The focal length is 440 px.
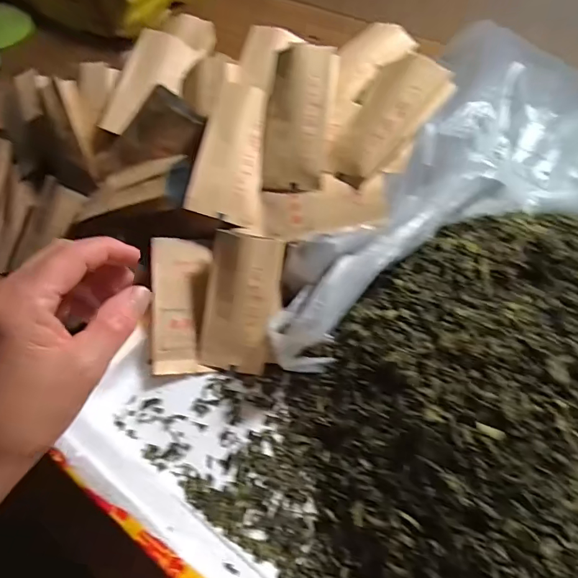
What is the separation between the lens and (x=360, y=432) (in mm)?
297

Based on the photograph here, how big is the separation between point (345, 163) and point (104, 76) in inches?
10.12

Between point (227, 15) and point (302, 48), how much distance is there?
0.51 meters

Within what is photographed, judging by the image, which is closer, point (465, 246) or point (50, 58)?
point (465, 246)

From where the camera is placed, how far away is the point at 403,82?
13.08 inches

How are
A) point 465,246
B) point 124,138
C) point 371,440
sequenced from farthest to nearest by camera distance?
point 124,138 > point 465,246 > point 371,440

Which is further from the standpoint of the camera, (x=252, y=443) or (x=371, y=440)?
(x=252, y=443)

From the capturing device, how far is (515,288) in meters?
0.30

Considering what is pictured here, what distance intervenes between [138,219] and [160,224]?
18 millimetres

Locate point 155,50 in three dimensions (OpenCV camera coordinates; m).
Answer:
(-0.124, -0.222, 0.409)

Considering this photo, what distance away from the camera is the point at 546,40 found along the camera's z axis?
0.66 m

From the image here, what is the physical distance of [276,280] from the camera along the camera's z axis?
346 mm

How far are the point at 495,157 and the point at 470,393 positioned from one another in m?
0.20

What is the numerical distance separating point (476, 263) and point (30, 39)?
2.484ft

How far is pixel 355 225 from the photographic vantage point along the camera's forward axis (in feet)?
1.10

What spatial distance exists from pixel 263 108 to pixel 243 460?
27.8 cm

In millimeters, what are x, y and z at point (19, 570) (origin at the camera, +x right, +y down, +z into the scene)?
(-249, 260, 405)

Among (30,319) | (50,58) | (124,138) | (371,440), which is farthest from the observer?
(50,58)

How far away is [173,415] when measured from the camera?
1.132 feet

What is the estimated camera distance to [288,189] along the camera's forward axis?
353 mm

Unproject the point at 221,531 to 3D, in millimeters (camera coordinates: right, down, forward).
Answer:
(-46, 165, 299)

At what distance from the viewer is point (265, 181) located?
0.36 meters
